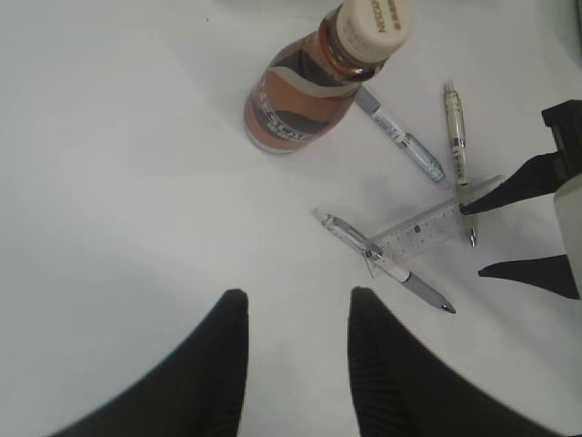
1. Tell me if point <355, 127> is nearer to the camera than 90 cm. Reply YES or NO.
YES
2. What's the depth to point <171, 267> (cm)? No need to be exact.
31 cm
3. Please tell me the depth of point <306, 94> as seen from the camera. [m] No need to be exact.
0.25 m
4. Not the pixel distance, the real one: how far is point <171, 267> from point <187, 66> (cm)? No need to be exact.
15 cm
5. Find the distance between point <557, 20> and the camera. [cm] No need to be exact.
47 cm
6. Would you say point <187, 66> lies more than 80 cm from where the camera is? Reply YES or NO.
NO
